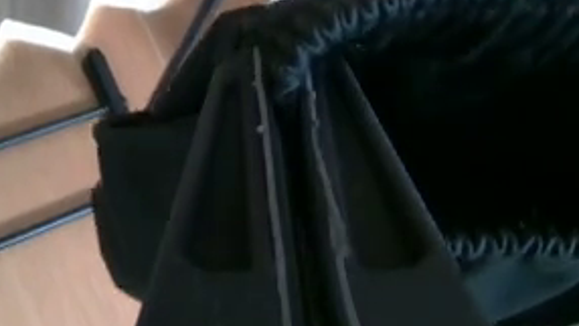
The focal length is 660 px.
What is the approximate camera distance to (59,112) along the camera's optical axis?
1.173 meters

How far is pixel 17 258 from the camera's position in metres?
1.065

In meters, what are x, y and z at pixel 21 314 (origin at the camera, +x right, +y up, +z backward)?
(-0.430, -0.243, -1.037)

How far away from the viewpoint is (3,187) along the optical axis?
3.577ft

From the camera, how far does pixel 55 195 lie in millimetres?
1121

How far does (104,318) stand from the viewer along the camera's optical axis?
1.087 meters

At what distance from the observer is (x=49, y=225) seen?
109.3 cm

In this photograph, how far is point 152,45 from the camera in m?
1.292

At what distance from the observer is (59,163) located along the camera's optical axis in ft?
3.758

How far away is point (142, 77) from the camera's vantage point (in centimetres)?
125.5
